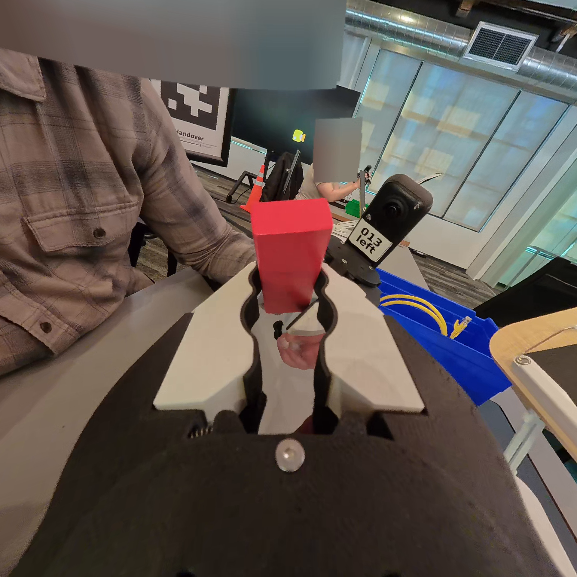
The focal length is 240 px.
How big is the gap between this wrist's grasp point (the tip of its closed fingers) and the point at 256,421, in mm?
230

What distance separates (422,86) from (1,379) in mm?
5563

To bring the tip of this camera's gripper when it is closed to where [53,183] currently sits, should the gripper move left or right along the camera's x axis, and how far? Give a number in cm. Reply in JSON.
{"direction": "left", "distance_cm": 23.5}

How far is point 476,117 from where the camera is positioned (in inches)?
152.96

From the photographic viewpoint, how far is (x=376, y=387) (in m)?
0.067

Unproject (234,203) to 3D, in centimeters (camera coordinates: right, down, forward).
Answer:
(-90.0, -141.9, 401.8)

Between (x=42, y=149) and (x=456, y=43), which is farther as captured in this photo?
(x=456, y=43)

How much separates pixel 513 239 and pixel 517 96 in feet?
7.026

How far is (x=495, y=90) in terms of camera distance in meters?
3.704

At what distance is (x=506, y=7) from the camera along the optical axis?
118.62 inches

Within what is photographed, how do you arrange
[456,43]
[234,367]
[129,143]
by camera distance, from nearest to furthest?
[234,367] < [129,143] < [456,43]

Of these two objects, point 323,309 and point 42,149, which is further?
point 42,149

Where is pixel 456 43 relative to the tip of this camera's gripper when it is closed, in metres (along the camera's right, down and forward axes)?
(2.142, -3.123, 2.943)

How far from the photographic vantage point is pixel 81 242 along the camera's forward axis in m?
0.282

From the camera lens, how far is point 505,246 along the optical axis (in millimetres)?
4166

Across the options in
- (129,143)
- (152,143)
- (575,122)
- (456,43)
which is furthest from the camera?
(575,122)

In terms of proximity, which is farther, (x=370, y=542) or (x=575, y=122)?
(x=575, y=122)

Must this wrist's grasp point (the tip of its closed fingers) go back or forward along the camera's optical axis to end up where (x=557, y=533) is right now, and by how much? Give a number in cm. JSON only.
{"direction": "forward", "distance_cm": 14.0}

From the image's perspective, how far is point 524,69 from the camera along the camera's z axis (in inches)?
119.17

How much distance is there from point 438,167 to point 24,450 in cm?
550.7

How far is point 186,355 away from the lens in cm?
7.6

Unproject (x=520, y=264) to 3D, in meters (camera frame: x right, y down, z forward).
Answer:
(3.980, -0.415, 4.155)

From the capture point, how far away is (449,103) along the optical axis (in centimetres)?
391.3

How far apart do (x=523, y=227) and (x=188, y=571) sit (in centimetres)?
563.6

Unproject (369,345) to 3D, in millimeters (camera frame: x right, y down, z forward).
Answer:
(27, 19, 81)

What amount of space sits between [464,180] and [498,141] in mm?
650

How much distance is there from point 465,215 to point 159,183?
5.511 meters
